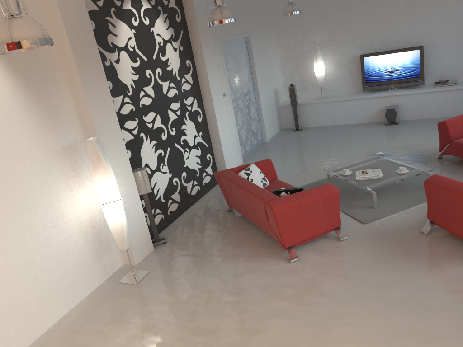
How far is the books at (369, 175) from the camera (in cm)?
582.9
